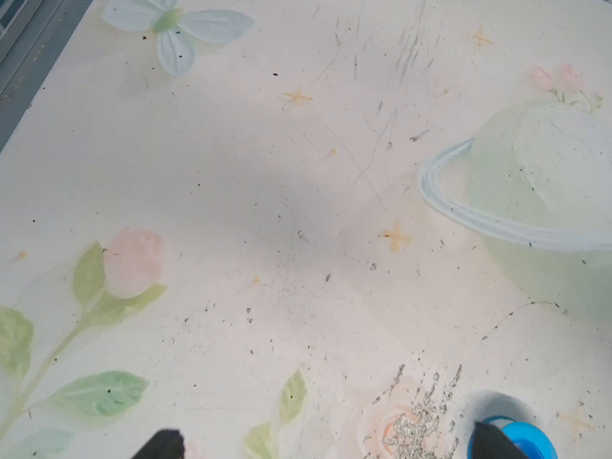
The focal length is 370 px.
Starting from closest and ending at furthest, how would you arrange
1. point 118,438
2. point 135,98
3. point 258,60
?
point 118,438 < point 135,98 < point 258,60

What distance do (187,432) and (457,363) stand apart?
190 millimetres

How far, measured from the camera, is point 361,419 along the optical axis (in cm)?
25.8

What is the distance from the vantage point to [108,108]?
0.294 meters

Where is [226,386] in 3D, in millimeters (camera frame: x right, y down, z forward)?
(-52, 96, 254)

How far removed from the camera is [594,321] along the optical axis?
11.75 inches

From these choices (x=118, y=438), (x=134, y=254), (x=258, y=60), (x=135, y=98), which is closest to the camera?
(x=118, y=438)

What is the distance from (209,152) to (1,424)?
8.01 inches

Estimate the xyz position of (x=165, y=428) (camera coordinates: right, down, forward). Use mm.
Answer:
(-88, 116, 243)

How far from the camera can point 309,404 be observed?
0.257 metres

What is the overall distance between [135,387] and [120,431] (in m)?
0.024

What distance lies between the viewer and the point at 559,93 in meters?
0.355

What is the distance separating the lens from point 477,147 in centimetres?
32.6

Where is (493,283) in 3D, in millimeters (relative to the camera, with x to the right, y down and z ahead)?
(150, 41, 295)

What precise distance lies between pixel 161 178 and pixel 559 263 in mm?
328

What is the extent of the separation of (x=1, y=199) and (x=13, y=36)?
0.170 metres

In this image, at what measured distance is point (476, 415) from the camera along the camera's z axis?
267 mm

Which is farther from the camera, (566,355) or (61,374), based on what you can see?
(566,355)

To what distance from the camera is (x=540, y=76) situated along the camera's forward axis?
358mm

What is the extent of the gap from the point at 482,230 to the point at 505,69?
16.2 centimetres

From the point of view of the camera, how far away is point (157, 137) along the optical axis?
29.3cm
